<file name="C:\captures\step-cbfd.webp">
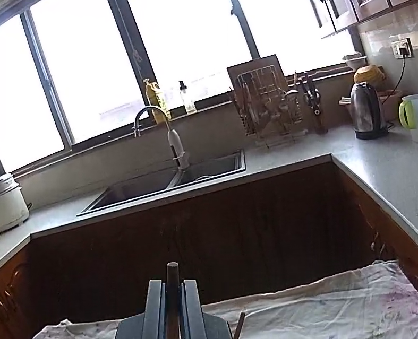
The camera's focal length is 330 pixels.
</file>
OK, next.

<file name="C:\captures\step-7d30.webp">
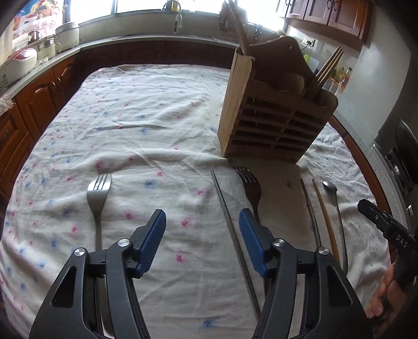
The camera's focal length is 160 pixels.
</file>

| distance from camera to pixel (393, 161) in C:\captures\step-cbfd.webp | 92 cm |
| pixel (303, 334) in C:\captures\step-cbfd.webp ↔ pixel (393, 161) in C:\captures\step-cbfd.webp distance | 69 cm |
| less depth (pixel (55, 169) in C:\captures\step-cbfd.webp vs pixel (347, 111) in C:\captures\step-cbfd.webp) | pixel (347, 111) in C:\captures\step-cbfd.webp |
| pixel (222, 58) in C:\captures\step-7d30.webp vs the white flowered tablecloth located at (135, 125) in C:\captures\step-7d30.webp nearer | the white flowered tablecloth located at (135, 125) in C:\captures\step-7d30.webp |
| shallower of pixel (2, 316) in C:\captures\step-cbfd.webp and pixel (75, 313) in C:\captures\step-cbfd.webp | pixel (2, 316) in C:\captures\step-cbfd.webp |
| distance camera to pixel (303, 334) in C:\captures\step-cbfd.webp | 47 cm |
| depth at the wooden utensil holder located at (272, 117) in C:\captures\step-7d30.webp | 17 cm |
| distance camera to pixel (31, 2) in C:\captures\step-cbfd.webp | 180 cm |
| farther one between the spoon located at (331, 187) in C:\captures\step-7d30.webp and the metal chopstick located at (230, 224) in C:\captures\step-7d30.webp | the spoon |
